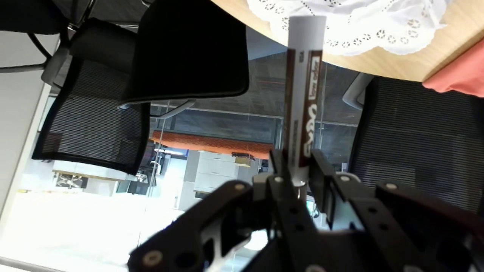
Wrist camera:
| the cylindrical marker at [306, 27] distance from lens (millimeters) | 129 |
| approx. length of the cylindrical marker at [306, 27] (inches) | 4 |
